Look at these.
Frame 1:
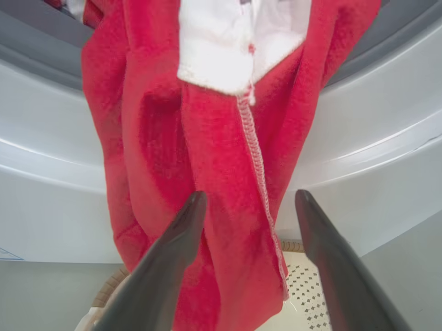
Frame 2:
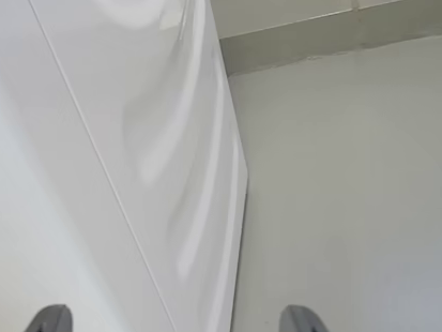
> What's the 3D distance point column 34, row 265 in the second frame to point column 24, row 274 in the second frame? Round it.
Just about 0.01 metres.
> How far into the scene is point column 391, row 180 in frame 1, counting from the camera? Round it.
The depth is 0.17 metres.
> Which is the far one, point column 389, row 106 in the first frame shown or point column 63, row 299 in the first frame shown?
Farther: point column 63, row 299 in the first frame shown
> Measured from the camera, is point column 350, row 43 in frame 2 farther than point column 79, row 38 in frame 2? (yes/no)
yes
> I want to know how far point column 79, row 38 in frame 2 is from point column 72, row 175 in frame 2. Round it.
Somewhere around 0.07 metres.
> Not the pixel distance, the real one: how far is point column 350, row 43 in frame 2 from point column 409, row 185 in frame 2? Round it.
Estimated: 0.37 metres.
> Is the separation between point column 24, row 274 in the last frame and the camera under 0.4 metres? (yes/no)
yes
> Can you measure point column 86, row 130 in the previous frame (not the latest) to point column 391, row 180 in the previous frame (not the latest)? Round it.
0.23 metres or so.
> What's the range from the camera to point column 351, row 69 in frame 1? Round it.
That's 0.11 metres.
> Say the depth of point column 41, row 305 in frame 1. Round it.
Maybe 0.34 metres.
